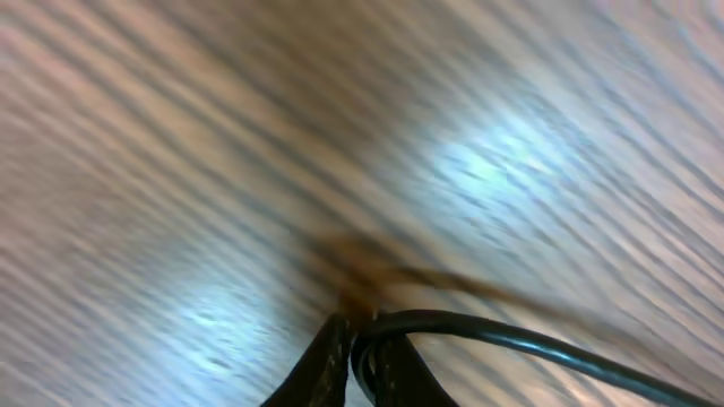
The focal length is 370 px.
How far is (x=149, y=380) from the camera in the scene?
9.7 centimetres

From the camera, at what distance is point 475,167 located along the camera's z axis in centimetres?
8.4

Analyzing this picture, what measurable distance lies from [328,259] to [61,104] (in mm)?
70

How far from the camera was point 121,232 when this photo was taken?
0.088m

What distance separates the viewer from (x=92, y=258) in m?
0.090

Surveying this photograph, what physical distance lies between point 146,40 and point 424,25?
6.0 cm

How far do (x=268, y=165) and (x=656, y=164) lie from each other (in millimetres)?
90

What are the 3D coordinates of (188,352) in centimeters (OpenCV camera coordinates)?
(-4.6, 3.9, 9.5)

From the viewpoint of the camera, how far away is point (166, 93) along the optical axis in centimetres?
8.1

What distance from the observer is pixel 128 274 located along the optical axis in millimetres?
91

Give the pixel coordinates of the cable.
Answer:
(510, 338)

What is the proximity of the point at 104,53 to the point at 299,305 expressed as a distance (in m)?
0.072

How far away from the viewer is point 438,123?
82 millimetres

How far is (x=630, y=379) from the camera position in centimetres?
9.3

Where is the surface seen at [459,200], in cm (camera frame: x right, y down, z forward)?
(2.3, -0.1, 8.6)
